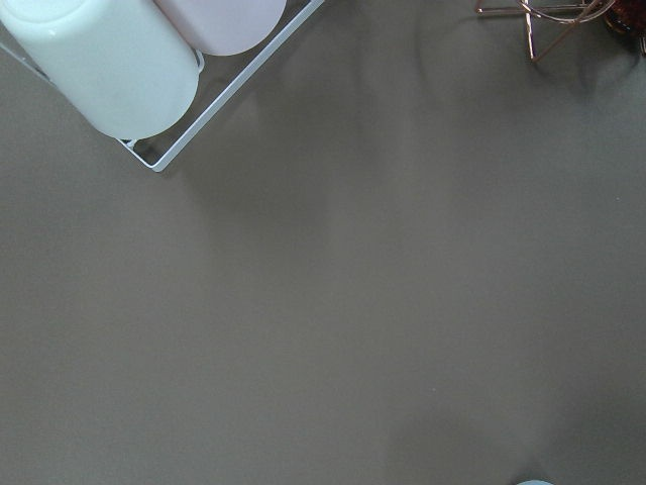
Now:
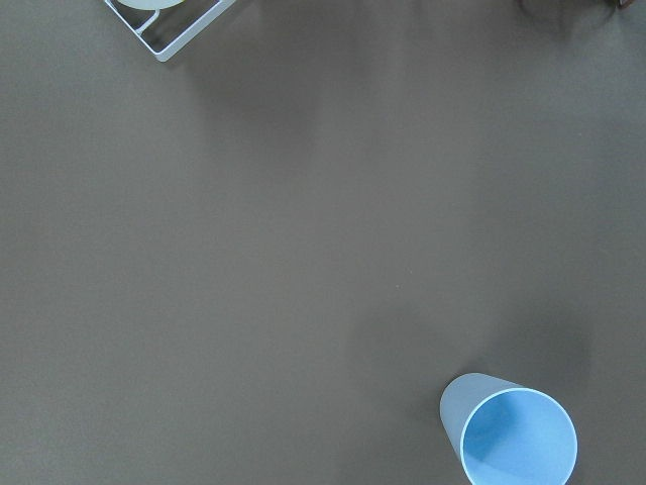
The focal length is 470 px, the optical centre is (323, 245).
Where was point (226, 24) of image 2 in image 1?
[221, 124]
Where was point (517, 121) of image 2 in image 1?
[546, 192]
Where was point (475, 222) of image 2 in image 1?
[514, 308]
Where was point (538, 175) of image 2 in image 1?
[577, 248]
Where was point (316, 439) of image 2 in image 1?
out of view
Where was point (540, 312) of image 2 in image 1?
[598, 402]
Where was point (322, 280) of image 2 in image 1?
[351, 390]
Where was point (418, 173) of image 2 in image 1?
[444, 260]
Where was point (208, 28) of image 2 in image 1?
[203, 130]
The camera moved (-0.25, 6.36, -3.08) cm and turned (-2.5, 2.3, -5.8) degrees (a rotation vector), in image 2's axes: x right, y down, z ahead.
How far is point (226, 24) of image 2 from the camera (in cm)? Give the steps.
In image 1: (221, 124)
Lens distortion: small
With the camera's turn undone = (221, 124) rotated by (2.5, -2.3, 5.8) degrees = (214, 90)
Parallax in y = 90 − 24 = 66 px
Pixels from centre = 90 − 245 = -155 px
Depth = (focal length × move down − pixels from centre × move ahead) / parallax = (470 × 6.36 − (-155) × (-3.08)) / 66 = (2989.2 − 477.4) / 66 = 2511.8 / 66 = 38.1 cm
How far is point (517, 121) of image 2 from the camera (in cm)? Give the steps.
In image 1: (546, 192)
Lens distortion: small
With the camera's turn undone = (546, 192) rotated by (2.5, -2.3, 5.8) degrees = (529, 194)
Parallax in y = 194 − 121 = 73 px
Pixels from centre = 194 − 245 = -51 px
Depth = (focal length × move down − pixels from centre × move ahead) / parallax = (470 × 6.36 − (-51) × (-3.08)) / 73 = (2989.2 − 157.08) / 73 = 2832.12 / 73 = 38.8 cm
